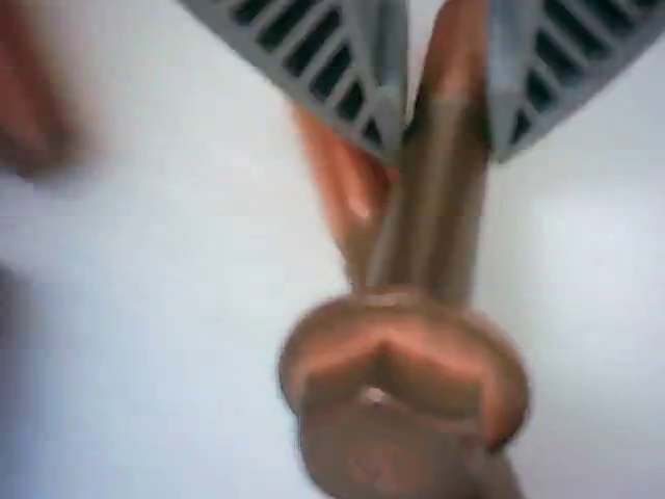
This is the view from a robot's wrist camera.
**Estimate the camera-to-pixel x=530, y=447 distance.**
~17.2 cm

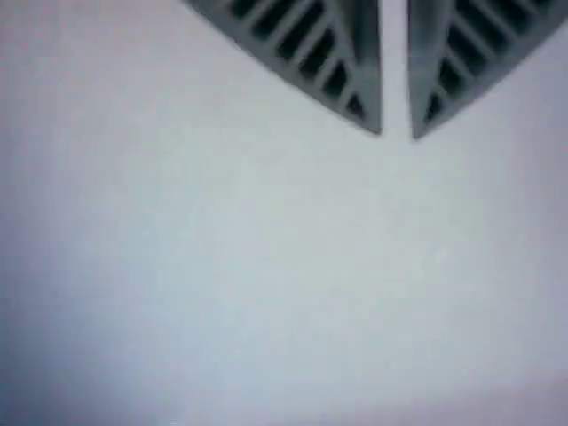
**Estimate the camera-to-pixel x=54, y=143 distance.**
~33.8 cm

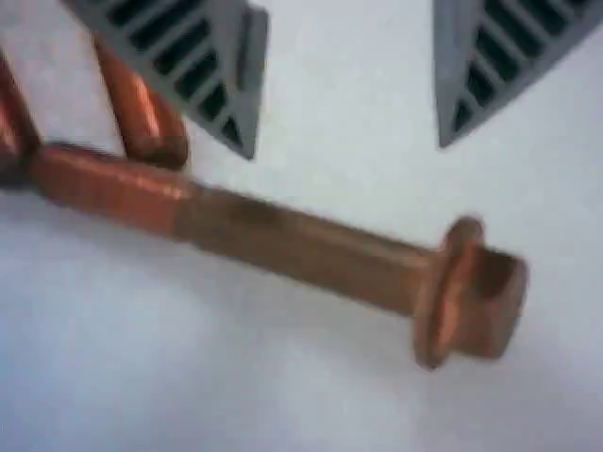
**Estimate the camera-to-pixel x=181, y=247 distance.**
~15.9 cm

